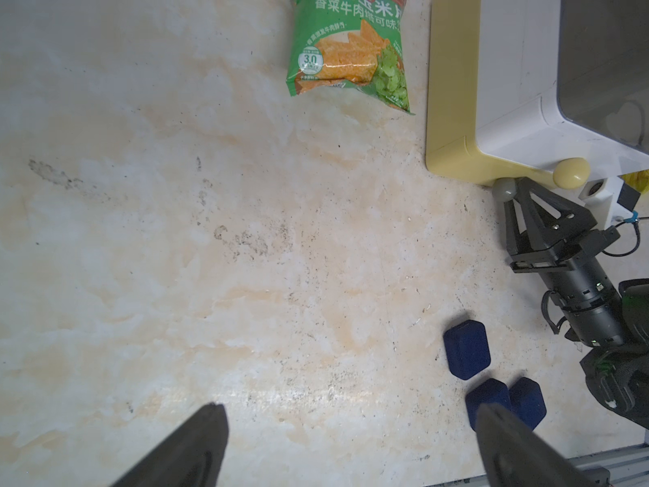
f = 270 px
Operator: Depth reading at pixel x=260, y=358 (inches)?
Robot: 10.1 inches
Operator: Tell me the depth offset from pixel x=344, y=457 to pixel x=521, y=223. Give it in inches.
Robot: 3.7 inches
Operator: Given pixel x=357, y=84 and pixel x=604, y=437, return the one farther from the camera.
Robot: pixel x=604, y=437
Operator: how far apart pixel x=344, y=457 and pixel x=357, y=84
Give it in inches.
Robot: 13.8 inches
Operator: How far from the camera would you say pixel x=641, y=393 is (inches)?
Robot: 10.2 inches
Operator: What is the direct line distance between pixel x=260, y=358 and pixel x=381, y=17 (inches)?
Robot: 12.2 inches
